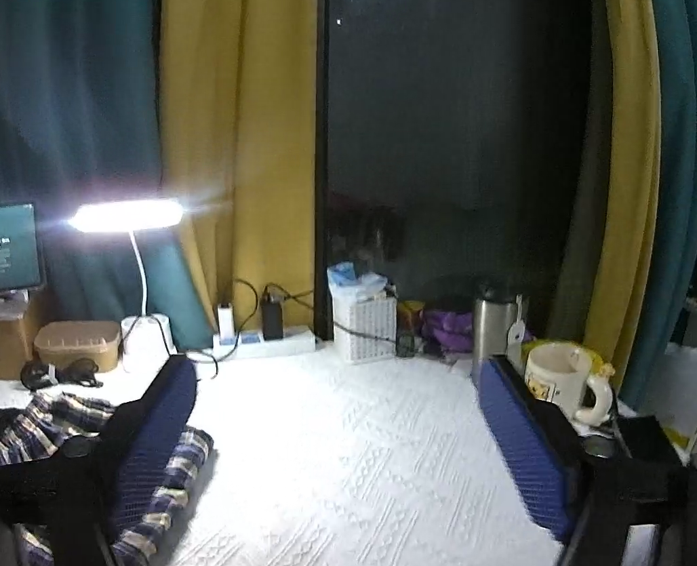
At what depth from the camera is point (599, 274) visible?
771 mm

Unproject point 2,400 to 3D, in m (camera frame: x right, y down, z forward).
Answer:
(-0.547, 0.202, 0.478)

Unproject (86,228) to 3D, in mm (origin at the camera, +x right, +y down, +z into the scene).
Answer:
(-374, -72, 510)

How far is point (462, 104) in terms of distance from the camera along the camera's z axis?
0.775m

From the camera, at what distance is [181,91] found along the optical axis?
538 mm

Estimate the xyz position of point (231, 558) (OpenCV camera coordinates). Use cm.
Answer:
(-10.9, 26.8, 32.9)

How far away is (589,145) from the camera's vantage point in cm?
75.4

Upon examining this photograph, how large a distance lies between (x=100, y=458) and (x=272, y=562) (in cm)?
35.1

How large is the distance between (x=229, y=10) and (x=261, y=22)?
0.061 m

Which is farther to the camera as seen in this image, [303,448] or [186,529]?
[303,448]

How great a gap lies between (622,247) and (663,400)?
54.4cm

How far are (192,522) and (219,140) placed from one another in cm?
57.3

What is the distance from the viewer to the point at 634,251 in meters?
0.690

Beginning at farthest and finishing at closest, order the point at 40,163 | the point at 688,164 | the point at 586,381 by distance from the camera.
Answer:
the point at 688,164, the point at 40,163, the point at 586,381

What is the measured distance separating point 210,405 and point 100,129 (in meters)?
0.472

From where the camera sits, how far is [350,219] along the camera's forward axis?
79.2 centimetres

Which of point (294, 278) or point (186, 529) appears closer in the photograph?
point (186, 529)

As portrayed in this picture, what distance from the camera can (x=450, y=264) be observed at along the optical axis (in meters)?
0.858

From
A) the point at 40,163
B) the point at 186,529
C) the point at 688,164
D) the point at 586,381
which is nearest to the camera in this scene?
the point at 186,529

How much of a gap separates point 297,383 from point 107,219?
15.22 inches

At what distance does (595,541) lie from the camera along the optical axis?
5.1cm

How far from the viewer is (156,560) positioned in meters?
0.306
